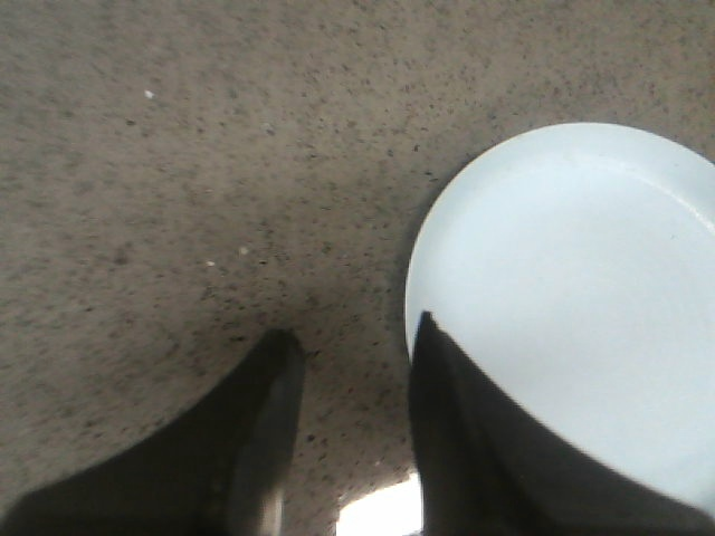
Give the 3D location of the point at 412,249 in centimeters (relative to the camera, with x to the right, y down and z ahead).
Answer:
(2.5, 0.3, 24.9)

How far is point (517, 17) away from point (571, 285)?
5.53 inches

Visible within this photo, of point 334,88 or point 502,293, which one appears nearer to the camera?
point 502,293

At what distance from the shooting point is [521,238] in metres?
0.251

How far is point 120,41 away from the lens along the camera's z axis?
0.856 ft

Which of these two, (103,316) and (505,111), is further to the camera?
(505,111)

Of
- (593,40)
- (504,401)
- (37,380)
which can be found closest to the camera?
(504,401)

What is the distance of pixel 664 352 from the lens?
9.64 inches

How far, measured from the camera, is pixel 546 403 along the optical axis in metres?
0.236

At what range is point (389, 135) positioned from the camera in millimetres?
262

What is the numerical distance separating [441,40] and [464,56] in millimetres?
14

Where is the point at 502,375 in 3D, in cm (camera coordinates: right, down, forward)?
(6.2, 5.7, 23.7)

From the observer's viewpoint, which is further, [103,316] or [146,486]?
[103,316]

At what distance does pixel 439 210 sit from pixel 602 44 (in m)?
0.137

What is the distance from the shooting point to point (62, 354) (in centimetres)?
22.5

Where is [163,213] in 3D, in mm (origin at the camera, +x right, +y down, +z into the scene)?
(-86, -13, 243)

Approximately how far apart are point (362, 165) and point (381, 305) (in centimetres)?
6.6

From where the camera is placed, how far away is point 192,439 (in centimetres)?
7.6

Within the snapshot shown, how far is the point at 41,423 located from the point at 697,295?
286 millimetres

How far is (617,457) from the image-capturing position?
0.233 metres

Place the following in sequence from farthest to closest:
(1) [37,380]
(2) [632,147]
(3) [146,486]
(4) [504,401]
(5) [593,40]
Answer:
(5) [593,40]
(2) [632,147]
(1) [37,380]
(4) [504,401]
(3) [146,486]

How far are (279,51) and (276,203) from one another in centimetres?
7.8

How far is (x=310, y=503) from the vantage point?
0.220 m
